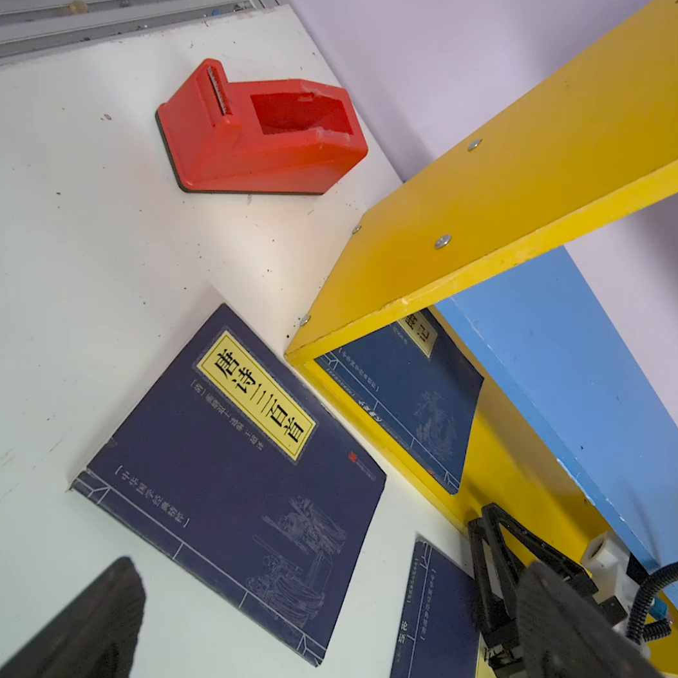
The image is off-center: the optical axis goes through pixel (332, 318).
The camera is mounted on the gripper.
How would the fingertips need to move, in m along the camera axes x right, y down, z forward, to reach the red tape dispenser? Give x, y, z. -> (-0.055, -0.180, 0.211)
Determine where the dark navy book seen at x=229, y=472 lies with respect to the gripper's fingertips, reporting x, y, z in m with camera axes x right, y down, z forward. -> (-0.064, 0.034, 0.184)
